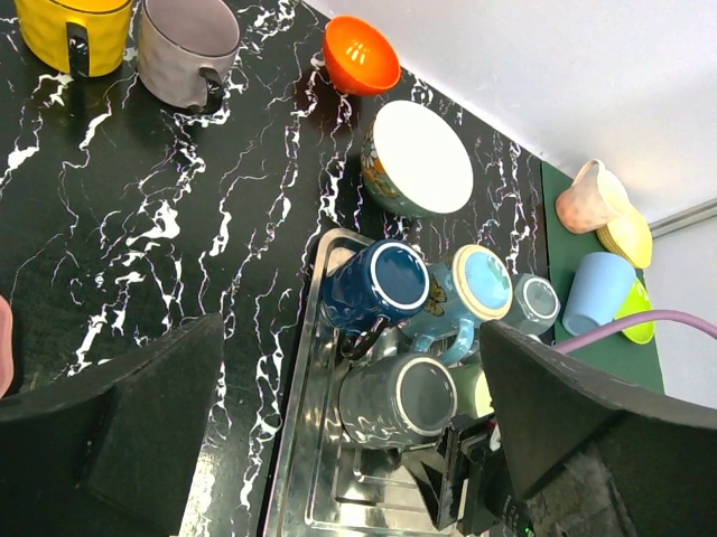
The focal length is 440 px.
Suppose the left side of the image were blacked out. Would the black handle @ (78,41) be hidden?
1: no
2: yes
2
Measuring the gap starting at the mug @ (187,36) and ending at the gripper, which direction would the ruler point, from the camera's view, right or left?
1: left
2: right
2
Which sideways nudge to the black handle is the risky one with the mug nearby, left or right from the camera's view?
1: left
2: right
2
